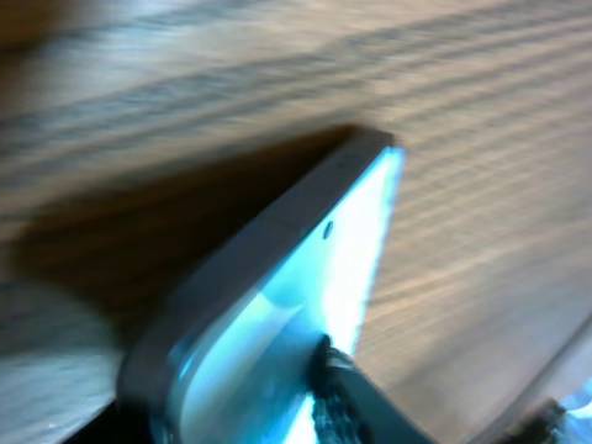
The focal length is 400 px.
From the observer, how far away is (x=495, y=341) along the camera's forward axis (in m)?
0.249

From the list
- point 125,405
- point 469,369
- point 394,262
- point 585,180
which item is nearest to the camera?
point 125,405

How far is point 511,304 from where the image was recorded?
8.90 inches

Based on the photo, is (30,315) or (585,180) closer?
(30,315)

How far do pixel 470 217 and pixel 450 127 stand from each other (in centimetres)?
4.6

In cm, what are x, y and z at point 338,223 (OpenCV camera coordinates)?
(0.8, 0.0, 8.0)

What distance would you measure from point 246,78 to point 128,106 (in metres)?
0.021

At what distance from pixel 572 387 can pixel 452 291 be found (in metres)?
0.537

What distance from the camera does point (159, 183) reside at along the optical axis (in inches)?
2.83

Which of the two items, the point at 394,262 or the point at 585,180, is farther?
the point at 585,180

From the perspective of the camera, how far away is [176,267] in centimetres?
8.4

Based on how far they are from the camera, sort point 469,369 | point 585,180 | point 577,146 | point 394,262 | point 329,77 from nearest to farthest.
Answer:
point 329,77 → point 394,262 → point 577,146 → point 585,180 → point 469,369

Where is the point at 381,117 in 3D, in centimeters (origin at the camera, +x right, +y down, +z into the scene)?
(2.0, -2.4, 9.5)

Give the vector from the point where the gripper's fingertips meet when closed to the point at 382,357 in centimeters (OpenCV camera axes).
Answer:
(4.6, 2.2, 7.7)

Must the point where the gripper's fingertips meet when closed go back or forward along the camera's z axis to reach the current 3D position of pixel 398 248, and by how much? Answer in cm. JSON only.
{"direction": "forward", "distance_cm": 3.6}

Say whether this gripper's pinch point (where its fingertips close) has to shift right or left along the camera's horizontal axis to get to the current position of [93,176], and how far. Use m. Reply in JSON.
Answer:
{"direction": "left", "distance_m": 0.024}

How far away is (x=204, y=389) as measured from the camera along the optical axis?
0.061 m

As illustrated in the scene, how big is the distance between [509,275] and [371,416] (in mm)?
163

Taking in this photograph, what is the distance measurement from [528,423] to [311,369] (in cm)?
56.8

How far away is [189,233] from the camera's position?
0.082 metres

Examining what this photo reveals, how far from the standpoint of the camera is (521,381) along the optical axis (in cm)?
36.4

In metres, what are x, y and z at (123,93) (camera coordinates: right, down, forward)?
(-0.027, -0.020, 0.060)

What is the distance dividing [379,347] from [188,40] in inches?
5.42

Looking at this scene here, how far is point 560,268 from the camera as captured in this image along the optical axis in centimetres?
23.6

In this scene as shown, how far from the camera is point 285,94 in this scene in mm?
77

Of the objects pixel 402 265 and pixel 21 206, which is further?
pixel 402 265

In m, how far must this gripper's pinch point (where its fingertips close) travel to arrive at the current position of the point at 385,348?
0.088
